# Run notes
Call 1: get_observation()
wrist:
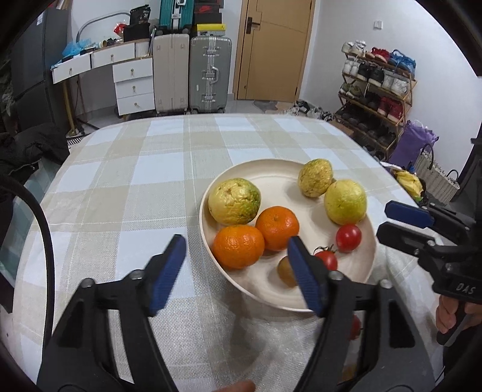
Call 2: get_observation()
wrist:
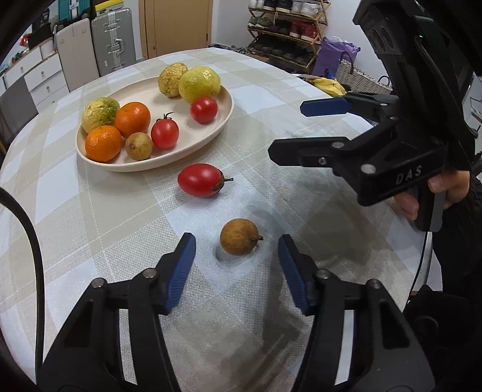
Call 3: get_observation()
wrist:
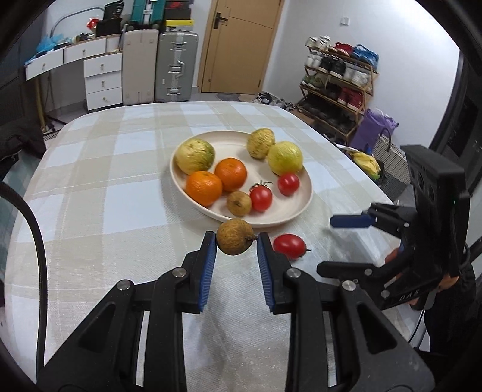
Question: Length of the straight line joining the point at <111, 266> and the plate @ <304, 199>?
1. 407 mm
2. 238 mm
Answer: 2

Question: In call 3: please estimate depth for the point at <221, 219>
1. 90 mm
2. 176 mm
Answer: 2

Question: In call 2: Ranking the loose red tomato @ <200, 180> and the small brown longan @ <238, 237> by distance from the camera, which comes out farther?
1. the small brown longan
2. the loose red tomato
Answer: 2

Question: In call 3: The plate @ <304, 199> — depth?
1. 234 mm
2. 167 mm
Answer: 1

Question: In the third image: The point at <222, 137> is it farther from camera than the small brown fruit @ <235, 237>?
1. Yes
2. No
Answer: 1

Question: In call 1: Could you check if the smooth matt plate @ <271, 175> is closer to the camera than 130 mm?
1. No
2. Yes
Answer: 1

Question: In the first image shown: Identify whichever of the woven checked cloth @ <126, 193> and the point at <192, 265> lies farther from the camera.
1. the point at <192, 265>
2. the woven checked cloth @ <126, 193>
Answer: 2

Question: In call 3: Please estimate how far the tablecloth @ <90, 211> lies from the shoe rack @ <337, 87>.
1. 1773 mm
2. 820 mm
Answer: 1

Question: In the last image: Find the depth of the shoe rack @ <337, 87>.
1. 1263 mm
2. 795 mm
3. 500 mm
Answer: 1

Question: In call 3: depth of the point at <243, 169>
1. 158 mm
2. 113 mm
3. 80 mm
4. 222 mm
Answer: 4

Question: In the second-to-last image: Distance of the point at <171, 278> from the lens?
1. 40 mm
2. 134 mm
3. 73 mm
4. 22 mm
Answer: 3

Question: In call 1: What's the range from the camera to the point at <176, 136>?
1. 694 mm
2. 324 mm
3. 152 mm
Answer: 2

